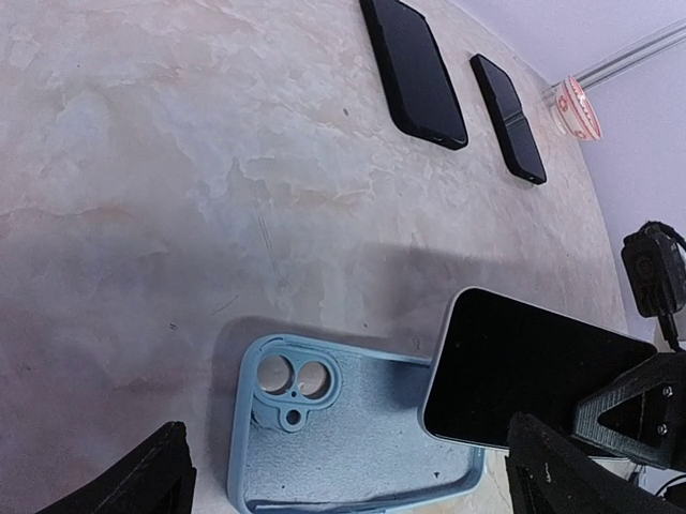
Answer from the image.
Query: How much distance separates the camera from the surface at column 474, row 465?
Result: ~198 millimetres
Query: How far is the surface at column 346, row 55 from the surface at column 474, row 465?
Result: ~277 millimetres
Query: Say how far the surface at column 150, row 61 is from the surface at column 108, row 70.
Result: ~21 millimetres
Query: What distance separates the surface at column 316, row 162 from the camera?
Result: ~189 millimetres
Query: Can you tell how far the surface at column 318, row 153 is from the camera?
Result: ~191 millimetres
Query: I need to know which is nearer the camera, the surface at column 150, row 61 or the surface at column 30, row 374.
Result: the surface at column 30, row 374
